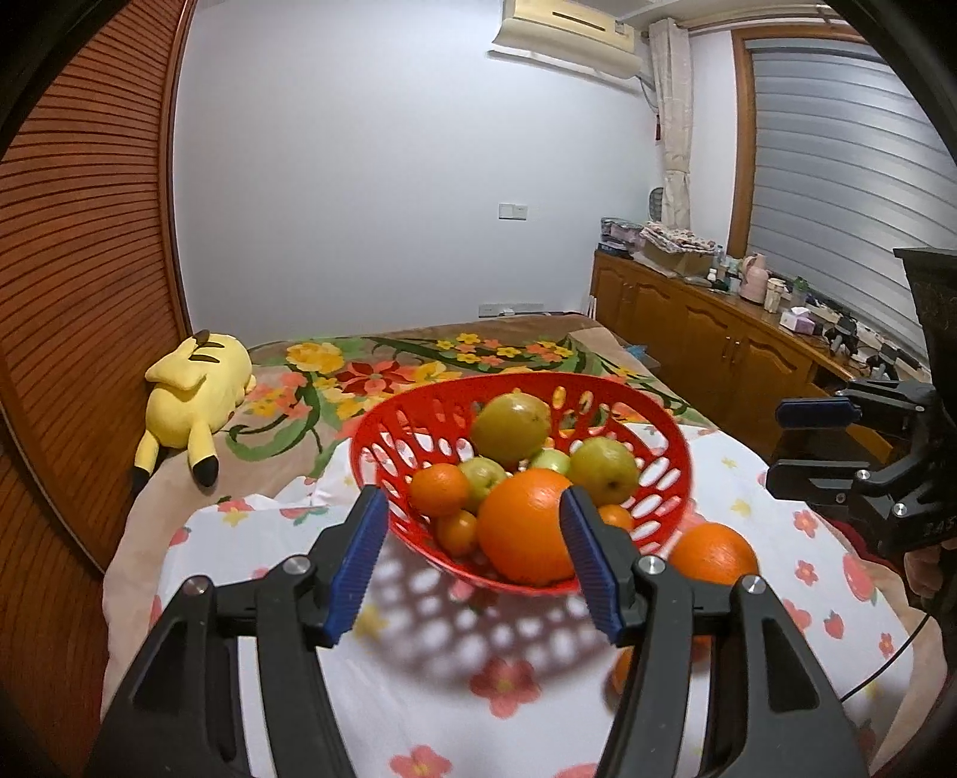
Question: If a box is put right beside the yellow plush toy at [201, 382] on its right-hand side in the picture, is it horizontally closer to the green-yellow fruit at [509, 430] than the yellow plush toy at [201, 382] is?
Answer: Yes.

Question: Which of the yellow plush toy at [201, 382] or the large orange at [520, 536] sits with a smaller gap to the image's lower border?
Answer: The large orange.

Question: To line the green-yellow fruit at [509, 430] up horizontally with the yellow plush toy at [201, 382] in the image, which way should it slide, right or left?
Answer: Left.

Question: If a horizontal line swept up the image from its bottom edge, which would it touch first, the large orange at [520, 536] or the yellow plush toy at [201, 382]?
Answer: The large orange.

